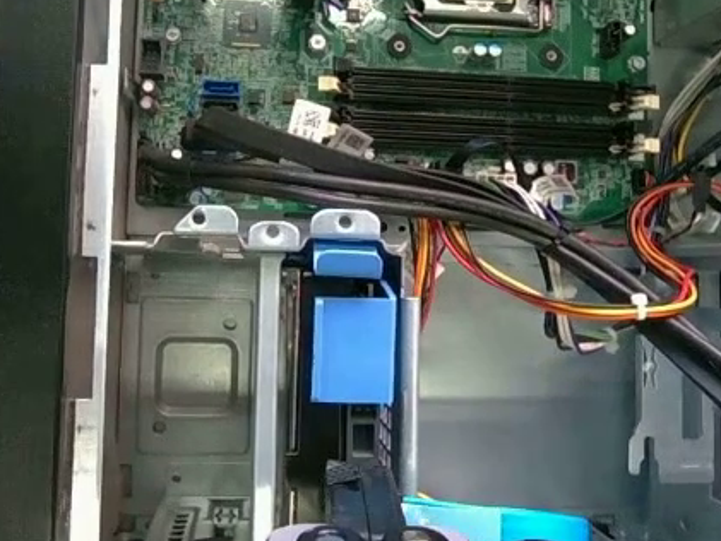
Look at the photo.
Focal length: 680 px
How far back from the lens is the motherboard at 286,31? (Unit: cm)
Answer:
About 31 centimeters from the camera.
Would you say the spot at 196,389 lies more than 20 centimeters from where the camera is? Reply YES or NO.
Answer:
YES
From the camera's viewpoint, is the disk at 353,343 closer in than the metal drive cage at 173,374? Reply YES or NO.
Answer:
YES
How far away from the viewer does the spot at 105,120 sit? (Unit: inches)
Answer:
The spot at 105,120 sits about 6 inches away.
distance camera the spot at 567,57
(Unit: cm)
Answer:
33 centimeters from the camera.
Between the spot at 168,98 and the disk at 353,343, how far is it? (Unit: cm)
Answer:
~18 centimeters
